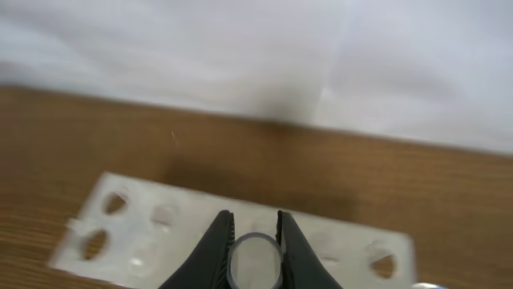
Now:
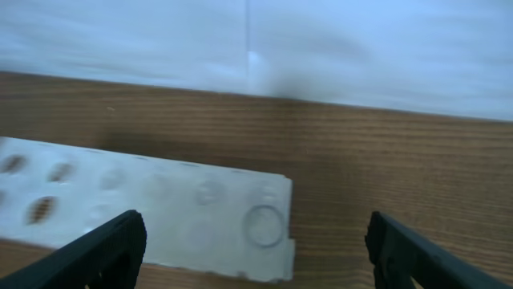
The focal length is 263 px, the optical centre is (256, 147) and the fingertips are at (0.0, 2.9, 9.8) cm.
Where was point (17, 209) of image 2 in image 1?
[124, 255]
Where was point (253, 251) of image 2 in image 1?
out of view
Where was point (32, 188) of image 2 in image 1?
[136, 233]
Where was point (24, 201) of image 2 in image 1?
[130, 248]
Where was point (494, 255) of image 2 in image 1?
out of view
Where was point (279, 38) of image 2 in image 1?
[361, 73]
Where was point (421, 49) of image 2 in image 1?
out of view
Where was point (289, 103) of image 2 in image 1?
[355, 137]
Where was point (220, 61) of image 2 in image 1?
[292, 93]
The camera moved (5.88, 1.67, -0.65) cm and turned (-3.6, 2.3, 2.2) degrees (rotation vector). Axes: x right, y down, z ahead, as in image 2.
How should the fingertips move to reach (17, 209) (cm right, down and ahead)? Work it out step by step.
In image 1: (124, 255)
Lens distortion: small
Without the rotation = (124, 255) rotated by (3.6, -2.3, -2.2) degrees = (118, 243)
Disparity in x = 118 - 17 = 101 px
Pixels from centre = 118 - 256 = -138 px
Depth = (focal length * move right - pixels from centre * move ahead) / disparity = (263 * 5.88 - (-138) * (-0.65)) / 101 = (1546.44 - 89.7) / 101 = 1456.74 / 101 = 14.4 cm
Right of the camera ≈ -13.3 cm
Down from the camera ≈ 3.5 cm
Offset = (right, down, depth) - fingertips = (-13.3, 3.5, 14.4) - (0.0, 2.9, 9.8) = (-13.3, 0.6, 4.6) cm
If I closed now, would that point be between the fingertips? no
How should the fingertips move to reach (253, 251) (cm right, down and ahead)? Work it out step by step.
In image 1: out of view, so can't triangulate
Depth ≈ 13.7 cm
Right of the camera = (x - centre x) * depth / focal length = (253 - 256) * 13.7 / 263 = -0.2 cm
Down from the camera = (y - centre y) * depth / focal length = (251 - 147) * 13.7 / 263 = 5.4 cm
Offset = (right, down, depth) - fingertips = (-0.2, 5.4, 13.7) - (0.0, 2.9, 9.8) = (-0.2, 2.5, 3.9) cm
If I closed now, would that point be between the fingertips? no
